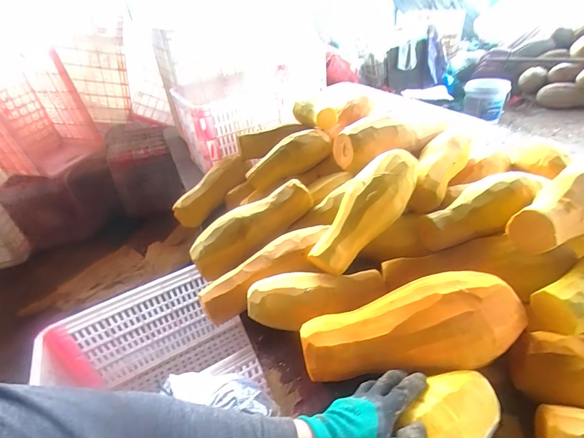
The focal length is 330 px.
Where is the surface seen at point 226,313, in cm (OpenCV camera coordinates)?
(-13.7, 19.8, 69.7)

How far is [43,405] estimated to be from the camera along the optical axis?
0.855ft

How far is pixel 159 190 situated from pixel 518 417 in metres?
1.635

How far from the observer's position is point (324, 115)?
3.131 ft

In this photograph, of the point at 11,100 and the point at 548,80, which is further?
the point at 548,80

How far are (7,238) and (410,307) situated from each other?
1757 mm

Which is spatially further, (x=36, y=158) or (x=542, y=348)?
(x=36, y=158)

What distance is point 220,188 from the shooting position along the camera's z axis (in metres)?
1.038

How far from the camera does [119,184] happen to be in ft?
5.575

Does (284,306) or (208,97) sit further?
(208,97)

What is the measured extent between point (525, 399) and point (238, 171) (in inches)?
33.98

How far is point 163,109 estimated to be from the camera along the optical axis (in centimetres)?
182.1

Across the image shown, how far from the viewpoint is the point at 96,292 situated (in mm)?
1355

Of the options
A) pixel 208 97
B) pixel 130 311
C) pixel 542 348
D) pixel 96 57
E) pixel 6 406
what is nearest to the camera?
pixel 6 406

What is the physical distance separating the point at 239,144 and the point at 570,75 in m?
2.176

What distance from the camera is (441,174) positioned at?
0.693 metres

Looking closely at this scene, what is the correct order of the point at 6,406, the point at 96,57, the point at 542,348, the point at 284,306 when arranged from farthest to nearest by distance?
the point at 96,57 > the point at 284,306 > the point at 542,348 > the point at 6,406

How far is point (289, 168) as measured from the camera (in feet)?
3.085

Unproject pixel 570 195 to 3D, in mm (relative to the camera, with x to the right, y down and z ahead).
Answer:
(446, -38, 532)

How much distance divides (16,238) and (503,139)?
6.821 ft

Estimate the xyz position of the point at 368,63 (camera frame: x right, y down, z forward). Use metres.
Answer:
(0.497, -1.005, 2.149)

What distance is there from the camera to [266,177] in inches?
37.09

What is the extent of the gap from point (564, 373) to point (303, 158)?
27.79 inches
